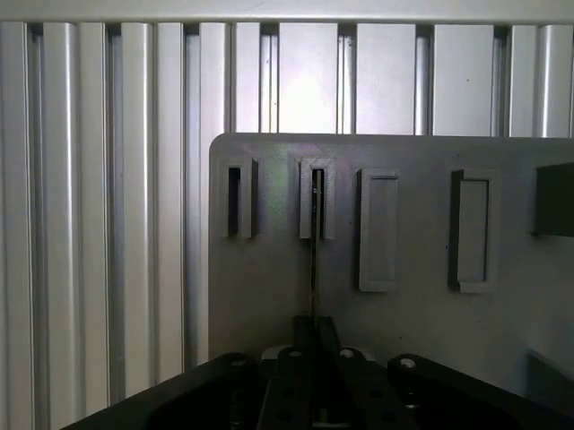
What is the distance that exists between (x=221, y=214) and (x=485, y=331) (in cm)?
14.2

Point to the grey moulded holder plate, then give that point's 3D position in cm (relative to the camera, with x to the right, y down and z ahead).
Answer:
(270,296), at (-0.8, 3.9, 17.5)

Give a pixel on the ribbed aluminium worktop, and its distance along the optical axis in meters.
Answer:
[108,179], 0.184 meters

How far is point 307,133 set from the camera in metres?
0.175

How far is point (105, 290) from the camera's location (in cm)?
18.4

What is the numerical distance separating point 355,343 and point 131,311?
0.383ft

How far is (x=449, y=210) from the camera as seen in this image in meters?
0.172

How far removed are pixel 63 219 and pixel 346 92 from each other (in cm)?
16.2

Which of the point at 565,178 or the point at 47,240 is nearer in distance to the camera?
the point at 565,178

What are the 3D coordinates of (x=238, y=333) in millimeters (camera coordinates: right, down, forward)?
(-24, 57, 176)

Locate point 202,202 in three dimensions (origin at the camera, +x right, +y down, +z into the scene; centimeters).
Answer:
(-4.3, -0.8, 18.2)

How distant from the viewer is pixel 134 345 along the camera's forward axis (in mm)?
184

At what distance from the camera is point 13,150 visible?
0.597 ft

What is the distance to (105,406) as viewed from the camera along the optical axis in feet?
0.607

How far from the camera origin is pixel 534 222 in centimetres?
17.1

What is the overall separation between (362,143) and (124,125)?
4.81 inches

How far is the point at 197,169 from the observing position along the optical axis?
0.601ft

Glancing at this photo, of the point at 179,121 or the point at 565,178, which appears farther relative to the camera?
the point at 179,121
